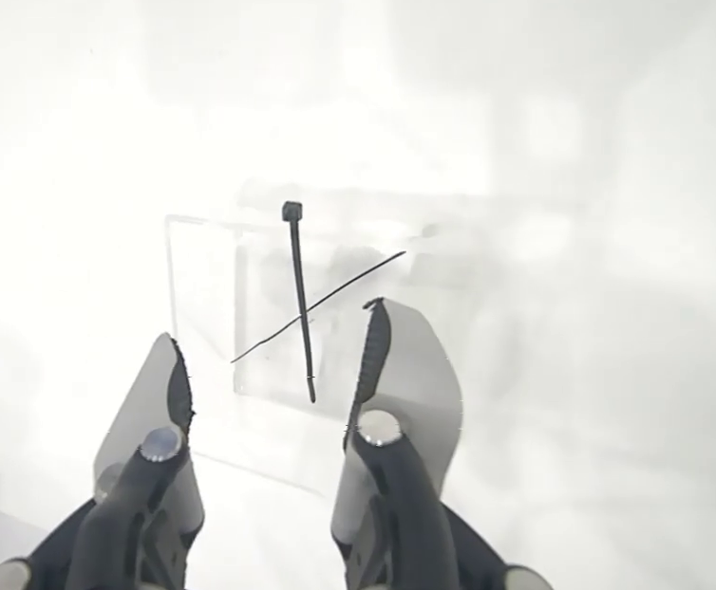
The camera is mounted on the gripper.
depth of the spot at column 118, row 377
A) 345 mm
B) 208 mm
B) 208 mm

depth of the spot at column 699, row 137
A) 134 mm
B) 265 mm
A) 134 mm

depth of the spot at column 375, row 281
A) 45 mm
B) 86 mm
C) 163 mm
C) 163 mm

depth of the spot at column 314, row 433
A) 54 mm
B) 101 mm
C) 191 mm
C) 191 mm

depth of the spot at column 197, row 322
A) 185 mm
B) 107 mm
A) 185 mm

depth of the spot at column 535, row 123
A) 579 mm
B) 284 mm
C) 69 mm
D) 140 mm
D) 140 mm

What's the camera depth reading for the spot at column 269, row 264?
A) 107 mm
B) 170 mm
B) 170 mm

